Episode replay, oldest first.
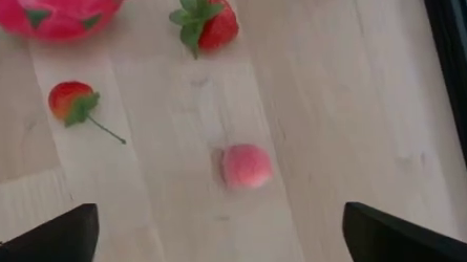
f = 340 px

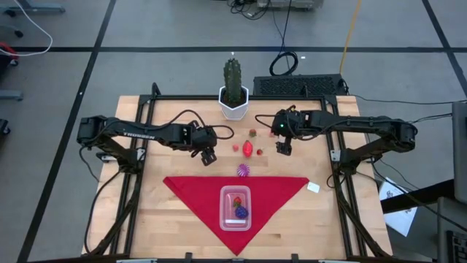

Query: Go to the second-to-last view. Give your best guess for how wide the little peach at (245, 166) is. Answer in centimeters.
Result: About 3.2 centimeters
